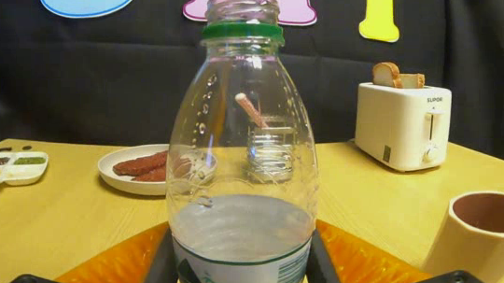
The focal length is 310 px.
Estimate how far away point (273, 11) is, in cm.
11.1
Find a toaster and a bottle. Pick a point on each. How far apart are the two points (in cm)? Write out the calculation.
Toaster: at (403, 115), depth ≈ 47.7 cm
Bottle: at (242, 185), depth ≈ 9.9 cm
Difference across the image ≈ 26.7 cm
Depth difference = 47.7 - 9.9 = 37.8 cm
Distance = √(difference across the image² + depth difference²) = √(26.7² + 37.8²) = 46.3 cm
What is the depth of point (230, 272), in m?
0.096
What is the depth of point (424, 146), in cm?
47.1
